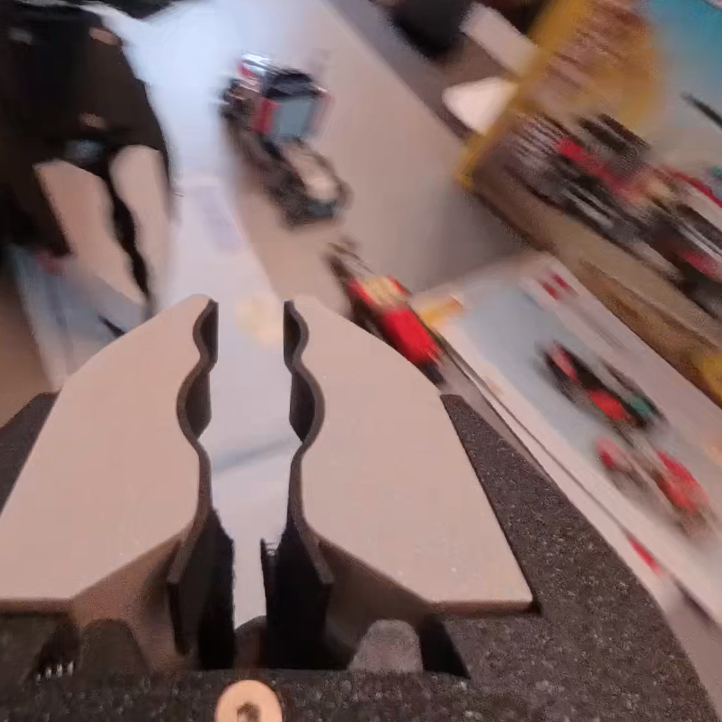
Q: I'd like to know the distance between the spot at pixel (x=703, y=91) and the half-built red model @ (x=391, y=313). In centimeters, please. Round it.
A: Roughly 19 cm.
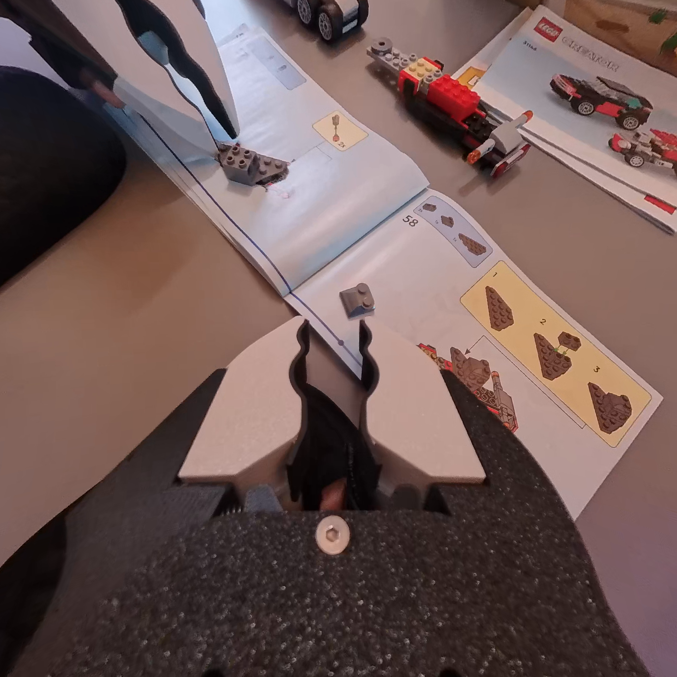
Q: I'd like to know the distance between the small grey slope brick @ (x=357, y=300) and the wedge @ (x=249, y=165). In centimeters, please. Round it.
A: Roughly 11 cm.
